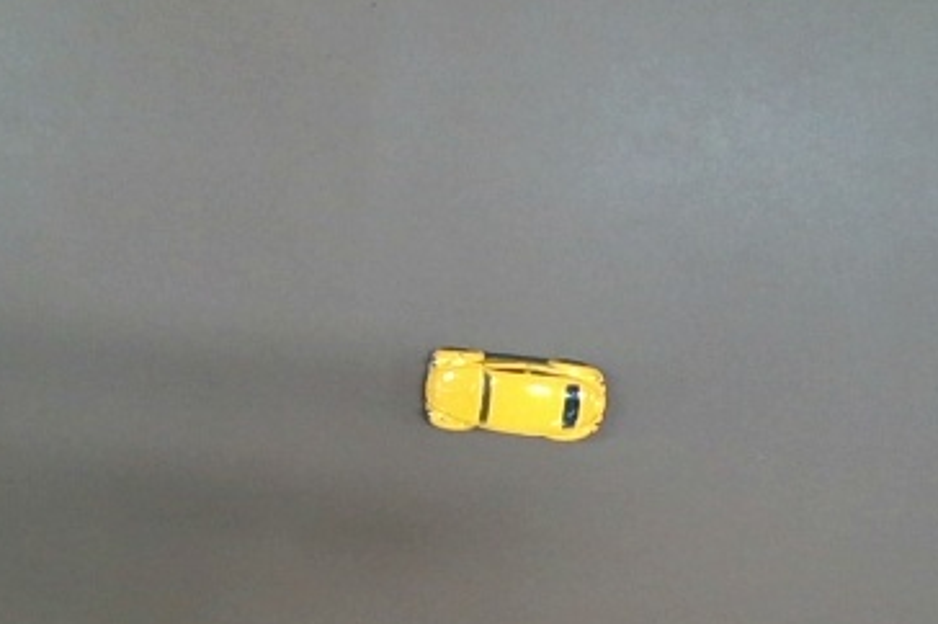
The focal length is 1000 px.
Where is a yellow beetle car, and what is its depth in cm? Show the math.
Location: (555, 398)
Endpoints: (425, 386), (607, 404)
Apparent size = √((607 - 425)² + (404 - 386)²) = 183 px
Actual size ≈ 10.5 cm
Depth = focal length × actual size / apparent size = 1000 × 10.5 / 183 = 57.4 cm
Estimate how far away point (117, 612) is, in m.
0.64
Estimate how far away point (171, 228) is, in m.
0.60
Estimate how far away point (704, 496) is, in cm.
60.9
